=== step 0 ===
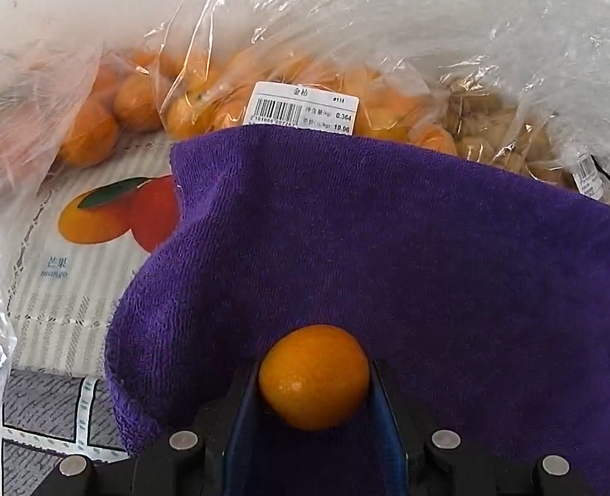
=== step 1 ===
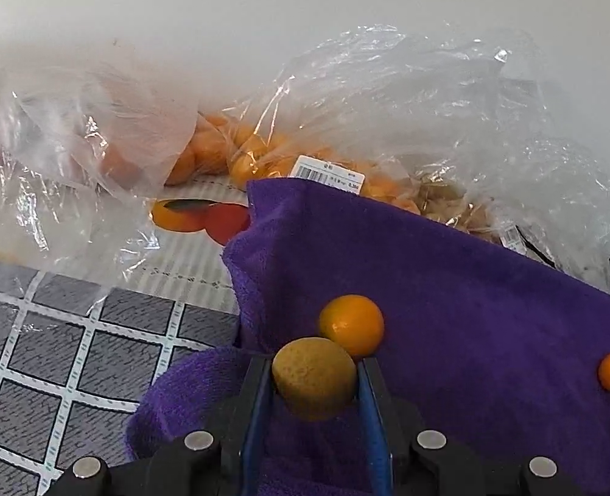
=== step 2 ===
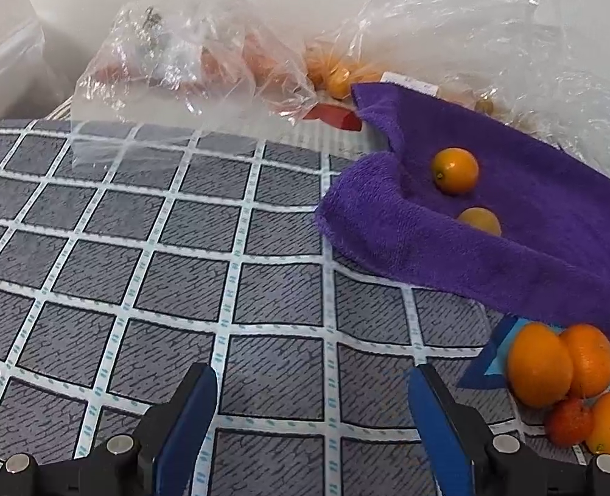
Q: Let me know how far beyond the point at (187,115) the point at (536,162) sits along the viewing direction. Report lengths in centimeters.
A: 7 centimetres
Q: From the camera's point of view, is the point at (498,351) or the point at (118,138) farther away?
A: the point at (118,138)
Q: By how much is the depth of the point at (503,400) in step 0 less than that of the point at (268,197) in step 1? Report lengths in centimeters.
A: 12 centimetres
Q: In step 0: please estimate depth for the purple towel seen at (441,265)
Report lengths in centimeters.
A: 16 centimetres
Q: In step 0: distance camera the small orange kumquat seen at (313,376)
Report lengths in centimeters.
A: 10 centimetres
